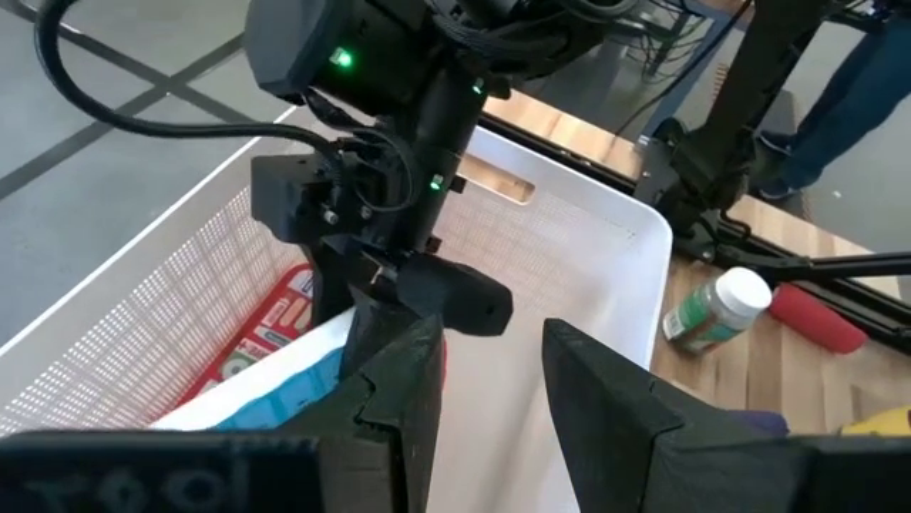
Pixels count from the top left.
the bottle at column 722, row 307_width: 64mm
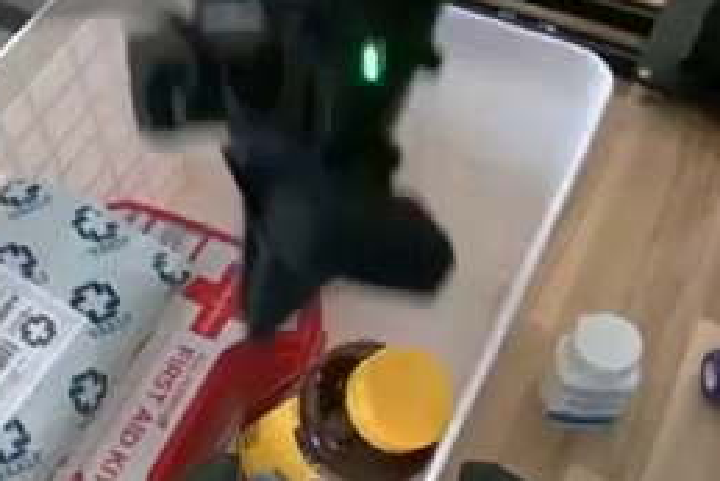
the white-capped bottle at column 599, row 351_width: 50mm
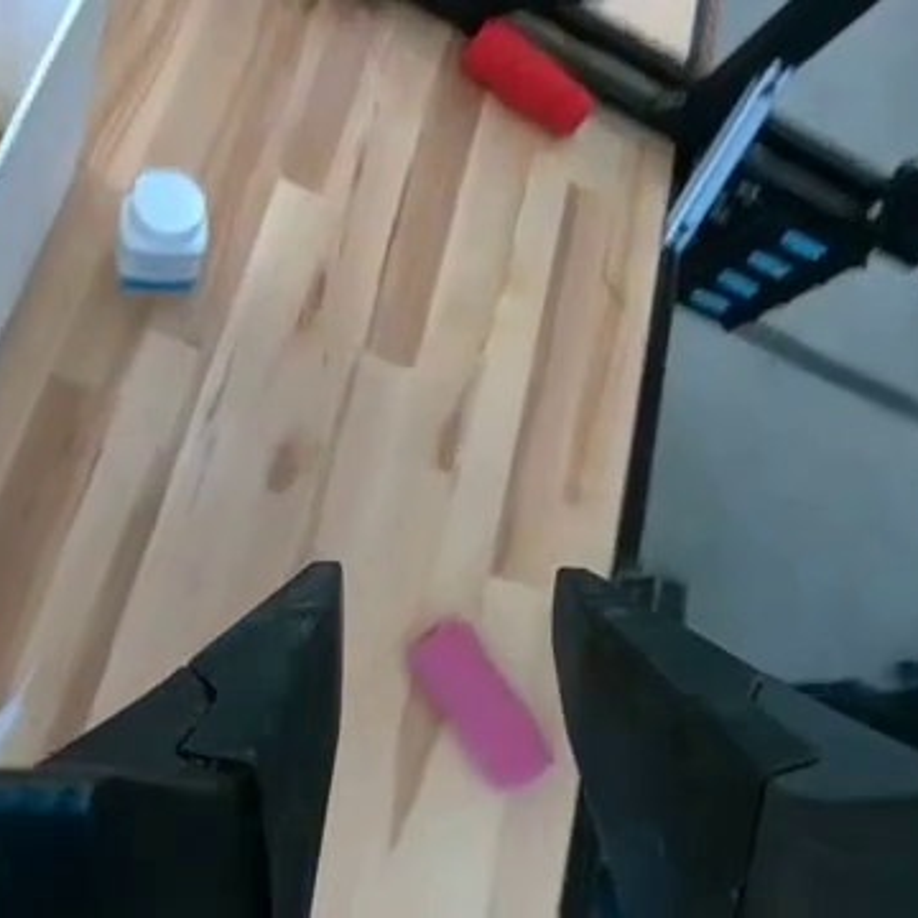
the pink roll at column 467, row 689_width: 44mm
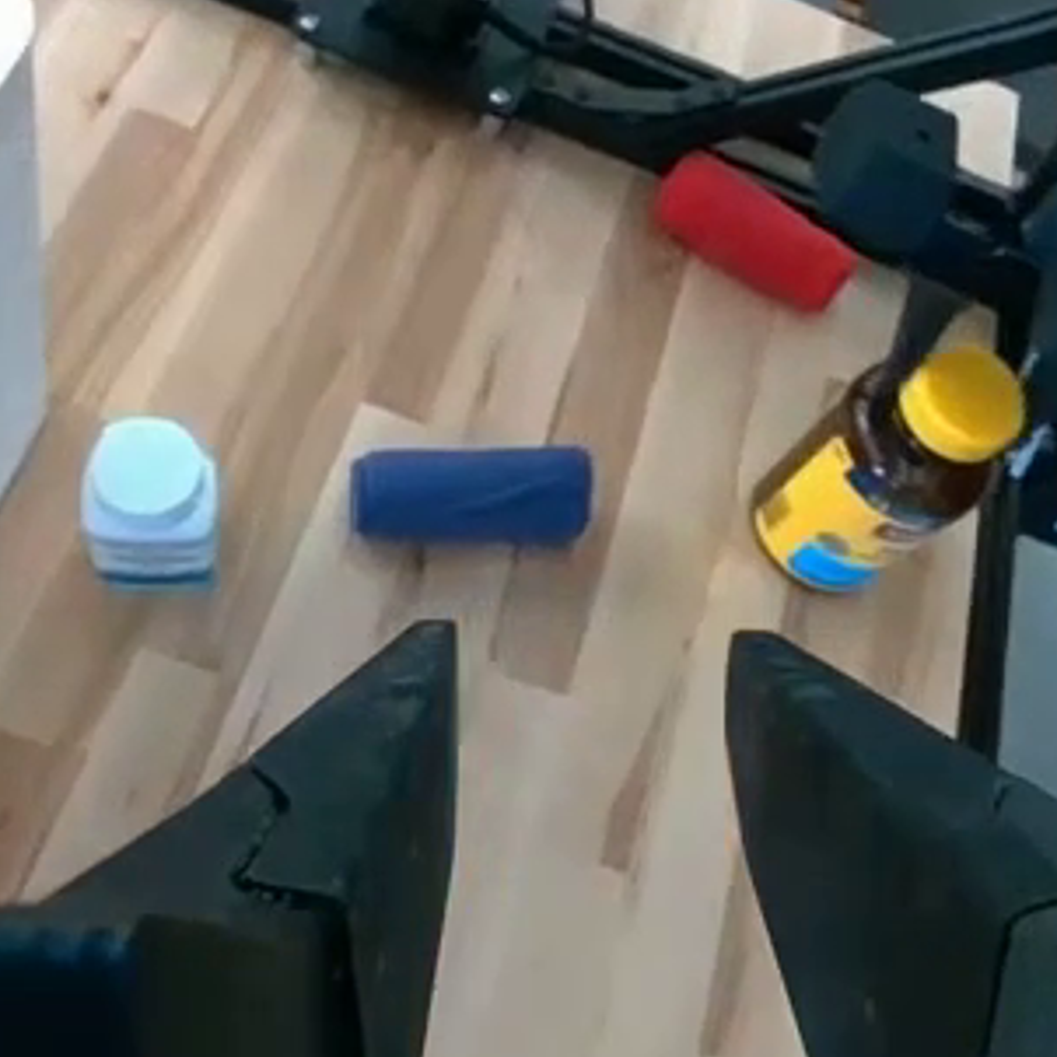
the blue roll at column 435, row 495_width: 38mm
